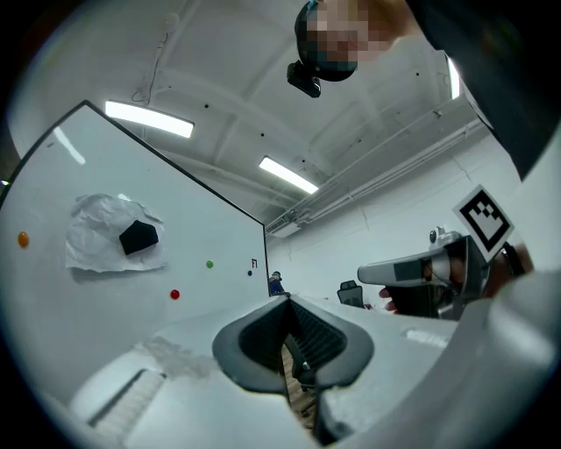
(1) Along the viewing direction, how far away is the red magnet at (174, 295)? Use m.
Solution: 0.32 meters
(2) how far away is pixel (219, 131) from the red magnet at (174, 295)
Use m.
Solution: 2.66 meters
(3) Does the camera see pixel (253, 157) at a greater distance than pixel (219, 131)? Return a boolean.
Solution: true
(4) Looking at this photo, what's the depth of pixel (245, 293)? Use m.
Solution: 0.64 meters
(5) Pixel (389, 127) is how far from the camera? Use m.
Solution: 2.05 meters
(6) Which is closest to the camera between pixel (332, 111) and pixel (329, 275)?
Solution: pixel (332, 111)
